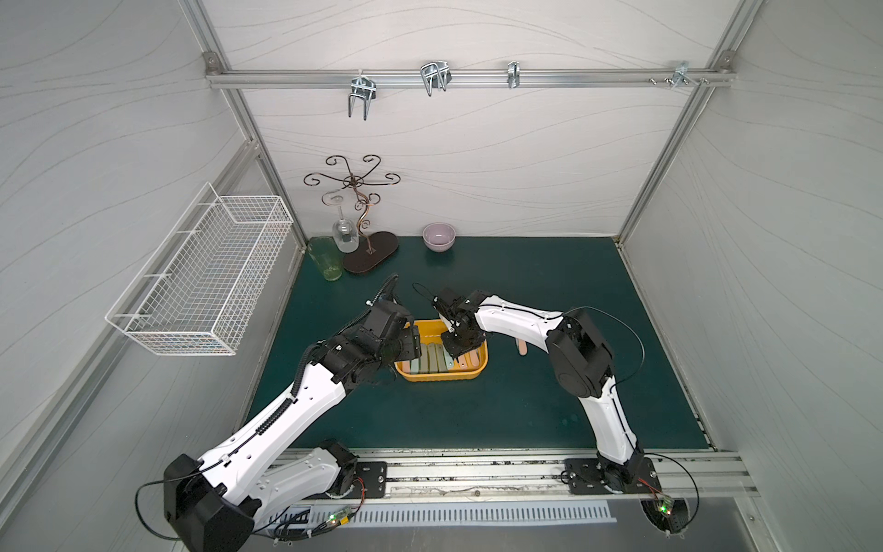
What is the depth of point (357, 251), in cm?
98.7
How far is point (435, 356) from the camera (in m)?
0.929
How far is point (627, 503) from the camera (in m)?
0.726
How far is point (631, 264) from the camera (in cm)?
124.0
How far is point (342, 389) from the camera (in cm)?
50.5
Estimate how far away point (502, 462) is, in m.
0.783
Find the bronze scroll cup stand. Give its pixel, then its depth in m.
(372, 253), 1.179 m
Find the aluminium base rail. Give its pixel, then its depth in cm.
(520, 474), 77.0 cm
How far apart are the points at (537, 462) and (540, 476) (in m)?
0.028
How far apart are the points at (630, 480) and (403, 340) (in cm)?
51.4
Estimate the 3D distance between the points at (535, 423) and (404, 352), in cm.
40.0
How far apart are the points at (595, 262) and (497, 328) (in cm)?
70.9
